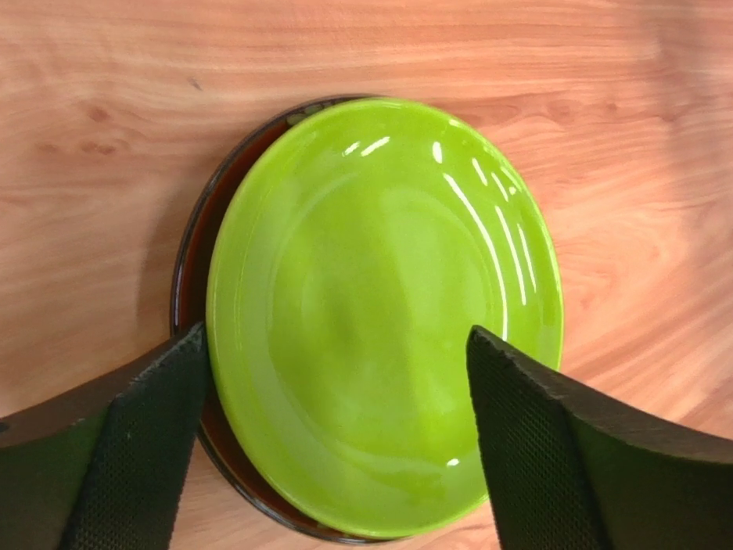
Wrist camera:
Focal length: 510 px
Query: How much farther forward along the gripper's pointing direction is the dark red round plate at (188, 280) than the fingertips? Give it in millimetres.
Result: 16 millimetres
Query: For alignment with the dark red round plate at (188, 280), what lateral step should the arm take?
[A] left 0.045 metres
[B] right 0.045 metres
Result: A
